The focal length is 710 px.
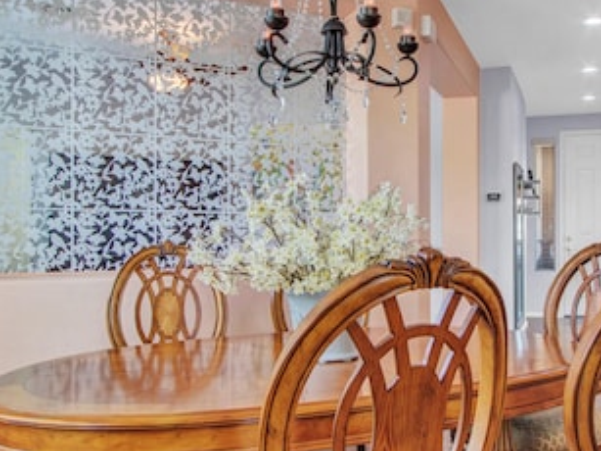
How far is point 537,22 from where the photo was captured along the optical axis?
5006 mm

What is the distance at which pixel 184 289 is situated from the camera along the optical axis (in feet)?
8.84

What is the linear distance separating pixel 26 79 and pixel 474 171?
3.91m

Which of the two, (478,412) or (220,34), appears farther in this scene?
(220,34)

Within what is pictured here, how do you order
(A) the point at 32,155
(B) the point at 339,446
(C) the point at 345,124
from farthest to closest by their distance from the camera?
(C) the point at 345,124 > (A) the point at 32,155 > (B) the point at 339,446

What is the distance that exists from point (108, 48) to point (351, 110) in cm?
128

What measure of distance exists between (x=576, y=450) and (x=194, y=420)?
2.30 feet

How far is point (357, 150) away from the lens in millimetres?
3899

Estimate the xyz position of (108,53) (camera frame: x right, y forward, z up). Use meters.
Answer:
(-0.89, 3.50, 0.81)

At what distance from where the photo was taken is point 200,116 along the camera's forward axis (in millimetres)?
3698

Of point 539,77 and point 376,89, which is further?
point 539,77

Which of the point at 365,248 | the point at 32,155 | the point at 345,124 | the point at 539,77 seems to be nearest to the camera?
the point at 365,248

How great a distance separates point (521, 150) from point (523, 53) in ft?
5.76

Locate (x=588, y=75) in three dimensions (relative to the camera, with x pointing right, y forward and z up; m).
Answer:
(2.80, 6.64, 1.46)

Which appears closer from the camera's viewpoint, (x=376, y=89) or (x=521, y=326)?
(x=376, y=89)

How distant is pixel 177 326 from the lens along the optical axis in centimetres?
265

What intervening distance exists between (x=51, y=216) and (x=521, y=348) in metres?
2.24

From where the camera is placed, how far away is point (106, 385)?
1741mm

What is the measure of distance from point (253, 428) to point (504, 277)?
523cm

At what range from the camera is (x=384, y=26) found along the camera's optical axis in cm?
392

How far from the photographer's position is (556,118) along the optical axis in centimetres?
901

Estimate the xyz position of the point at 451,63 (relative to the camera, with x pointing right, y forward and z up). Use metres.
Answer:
(1.09, 5.01, 1.16)

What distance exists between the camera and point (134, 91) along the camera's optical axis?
3.55 m
